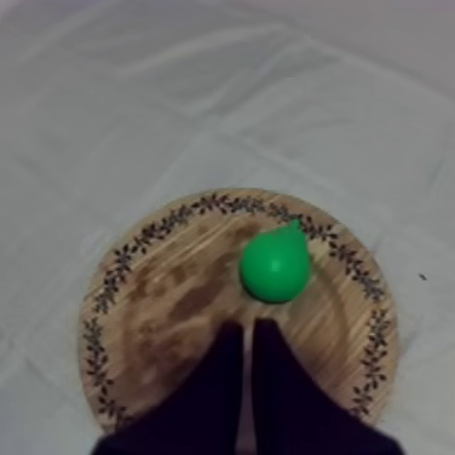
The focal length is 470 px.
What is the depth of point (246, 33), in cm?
61.9
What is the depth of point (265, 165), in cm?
52.2
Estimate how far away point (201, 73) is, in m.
0.585
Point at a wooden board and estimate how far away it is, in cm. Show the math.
Location: (163, 294)
Opposite edges: (81, 312), (392, 303)
Apparent size = sqrt((392 - 81)^2 + (312 - 303)^2) = 311 px
True size ≈ 30.5 cm
Distance from the camera = focal length * true size / apparent size = 470 * 30.5 / 311 = 46.1 cm
